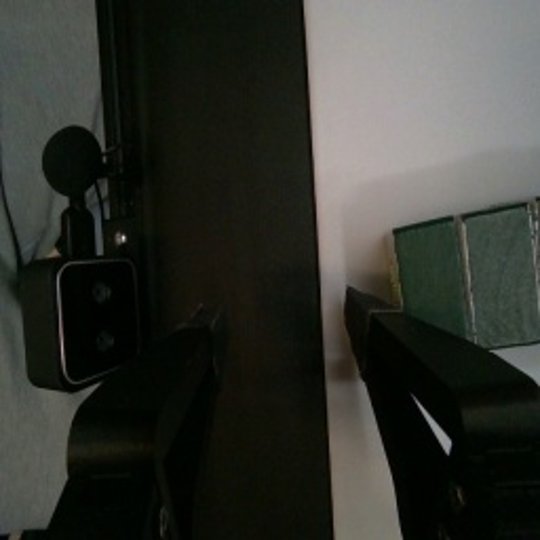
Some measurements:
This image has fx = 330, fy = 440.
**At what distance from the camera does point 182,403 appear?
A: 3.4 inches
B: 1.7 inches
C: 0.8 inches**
A

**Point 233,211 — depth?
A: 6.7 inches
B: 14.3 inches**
A

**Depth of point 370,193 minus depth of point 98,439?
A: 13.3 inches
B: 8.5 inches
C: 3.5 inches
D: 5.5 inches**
C

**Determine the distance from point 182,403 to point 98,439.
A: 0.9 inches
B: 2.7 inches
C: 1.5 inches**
A

